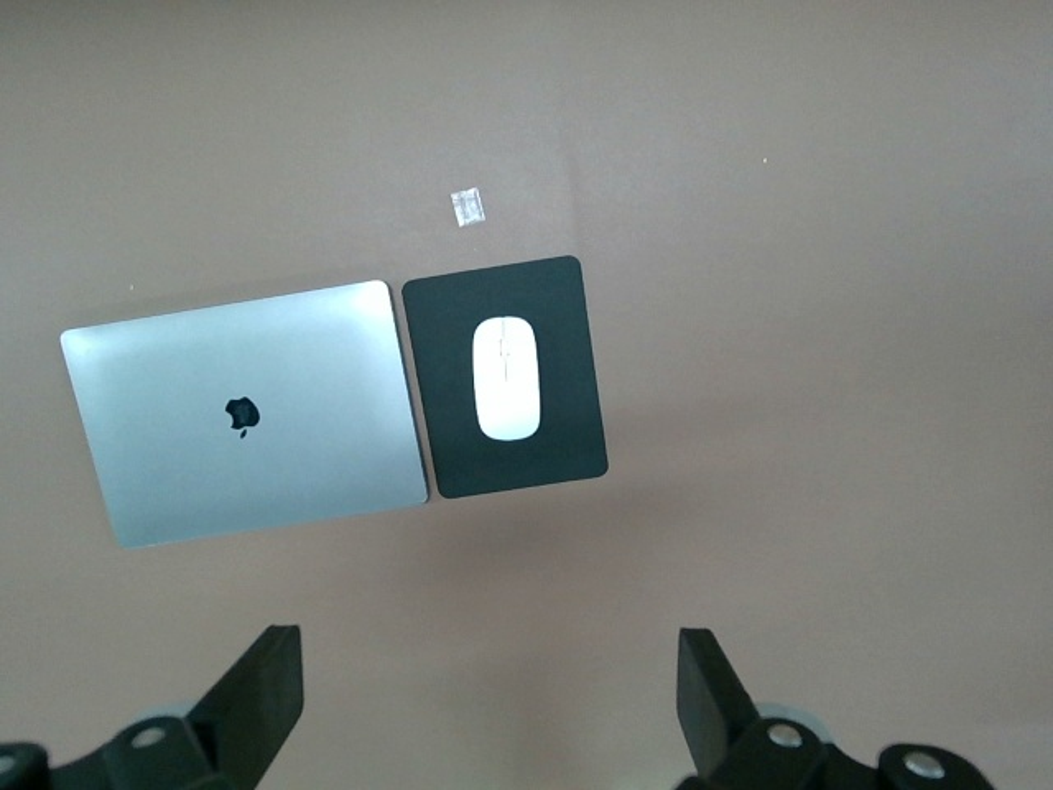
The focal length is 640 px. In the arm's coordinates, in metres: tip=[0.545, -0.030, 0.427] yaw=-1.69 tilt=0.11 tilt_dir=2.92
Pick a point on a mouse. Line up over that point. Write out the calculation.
Mouse: pixel (509, 379)
Spot straight below the gripper: (525, 382)
Offset right in the picture ~ -0.013 m
Offset up in the picture ~ 0.002 m
Picture right, in the arm's axes = (cos(yaw), sin(yaw)) = (cos(-1.69), sin(-1.69)) = (-0.119, -0.993)
Picture up, in the arm's axes = (-sin(yaw), cos(yaw)) = (0.993, -0.119)
Move = offset right * picture right + offset up * picture up = -0.013 * (-0.119, -0.993) + 0.002 * (0.993, -0.119) = (0.004, 0.013) m
Target = tip + move = (0.545, -0.030) + (0.004, 0.013) = (0.549, -0.017) m
Distance to move = sqrt(0.004**2 + 0.013**2) = 0.014 m
Already lined up (within 0.02 m)? 0.014 < 0.02, so yes
